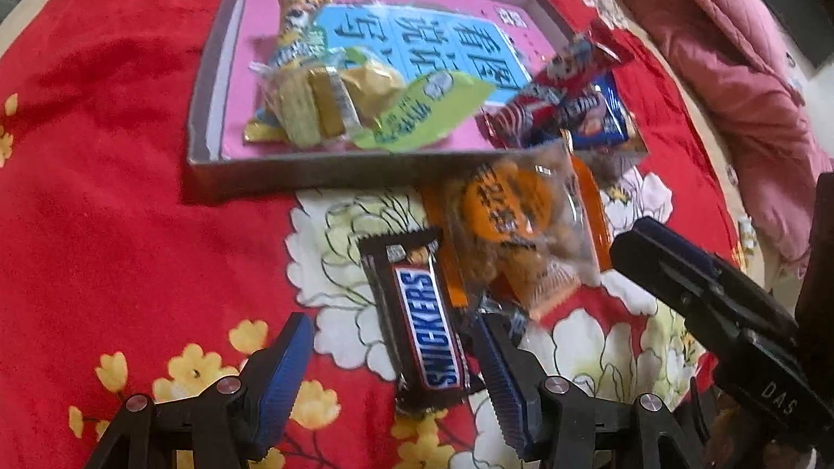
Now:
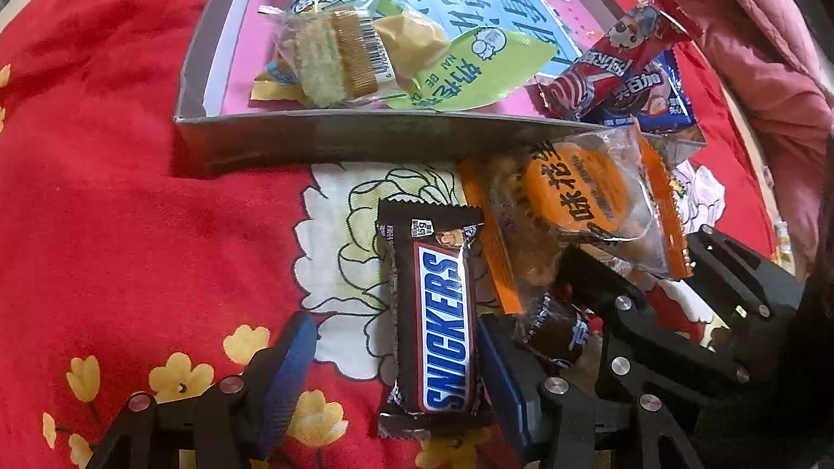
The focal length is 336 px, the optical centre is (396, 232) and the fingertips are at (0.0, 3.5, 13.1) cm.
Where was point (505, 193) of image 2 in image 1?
[453, 209]
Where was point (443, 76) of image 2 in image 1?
[400, 116]
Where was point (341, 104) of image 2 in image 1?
[318, 146]
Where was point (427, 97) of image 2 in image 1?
[386, 134]
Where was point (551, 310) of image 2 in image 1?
[492, 307]
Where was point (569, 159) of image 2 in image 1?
[505, 178]
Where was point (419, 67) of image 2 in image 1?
[380, 109]
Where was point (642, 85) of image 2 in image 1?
[579, 108]
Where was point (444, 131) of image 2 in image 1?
[400, 164]
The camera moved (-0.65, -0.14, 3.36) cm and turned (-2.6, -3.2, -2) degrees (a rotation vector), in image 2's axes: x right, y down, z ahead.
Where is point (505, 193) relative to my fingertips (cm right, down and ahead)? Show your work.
Same point in image 1: (453, 209)
Lens distortion: too large to triangulate
Estimated depth ≈ 12.6 cm
Right of the camera ≈ 4.3 cm
Down from the camera ≈ -1.5 cm
Offset = (right, down, depth) - fingertips = (4.3, -1.5, 12.6) - (0.0, 3.5, 13.1) = (4.3, -5.0, -0.5) cm
Would closing now pinch that exact spot? no
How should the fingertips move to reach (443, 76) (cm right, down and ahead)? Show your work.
Same point in image 1: (400, 116)
Lens distortion: too large to triangulate
Estimated depth ≈ 13.8 cm
Right of the camera ≈ 2.1 cm
Down from the camera ≈ -7.0 cm
Offset = (right, down, depth) - fingertips = (2.1, -7.0, 13.8) - (0.0, 3.5, 13.1) = (2.1, -10.5, 0.7) cm
Would closing now pinch that exact spot? no
